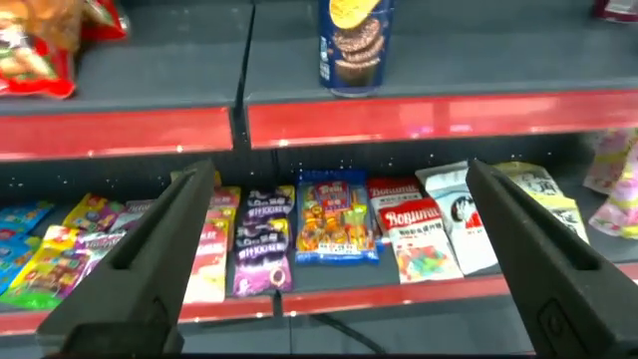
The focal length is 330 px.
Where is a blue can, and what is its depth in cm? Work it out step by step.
Position in the image: (355, 20)
Opposite edges: (320, 48), (387, 48)
Apparent size = 387 - 320 = 67 px
Actual size: about 5.8 cm
Distance = focal length * actual size / apparent size = 330 * 5.8 / 67 = 28.6 cm
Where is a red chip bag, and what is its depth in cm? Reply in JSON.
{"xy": [105, 26], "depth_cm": 41.5}
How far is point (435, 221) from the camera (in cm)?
66.4
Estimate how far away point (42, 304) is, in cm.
59.0
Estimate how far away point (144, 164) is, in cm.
73.1
